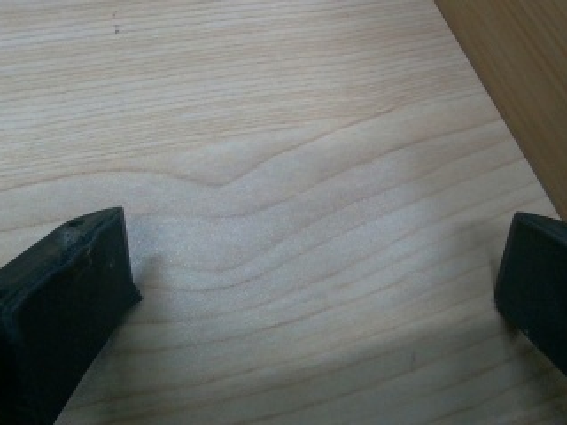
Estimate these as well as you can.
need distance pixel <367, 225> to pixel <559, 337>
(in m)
Approximately 0.052 m.
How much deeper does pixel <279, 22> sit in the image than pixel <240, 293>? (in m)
That's about 0.037 m.
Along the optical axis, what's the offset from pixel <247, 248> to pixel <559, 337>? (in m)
Around -0.033 m, I think.
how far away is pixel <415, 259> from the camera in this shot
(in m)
Roughly 0.111 m.
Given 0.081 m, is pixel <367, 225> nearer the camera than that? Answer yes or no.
No.
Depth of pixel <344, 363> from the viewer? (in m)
Roughly 0.100 m.
